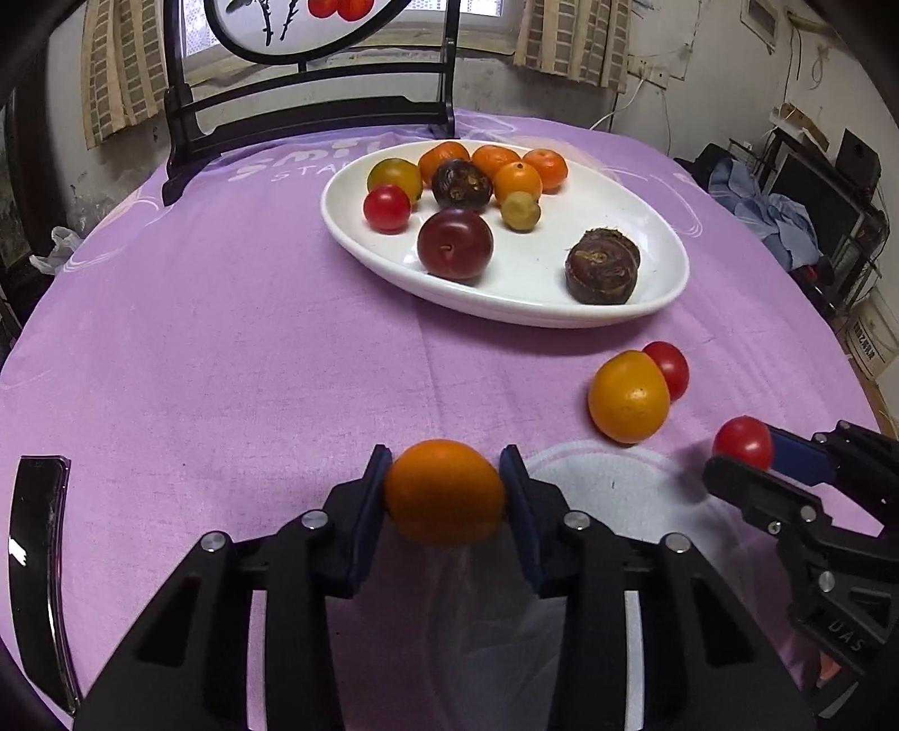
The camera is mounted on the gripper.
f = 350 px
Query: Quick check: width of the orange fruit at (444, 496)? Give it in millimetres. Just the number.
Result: 36
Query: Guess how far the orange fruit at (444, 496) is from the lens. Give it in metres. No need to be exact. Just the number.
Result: 0.09
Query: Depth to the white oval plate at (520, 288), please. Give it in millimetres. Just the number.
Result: 183
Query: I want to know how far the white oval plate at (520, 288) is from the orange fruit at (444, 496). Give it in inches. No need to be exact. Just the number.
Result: 5
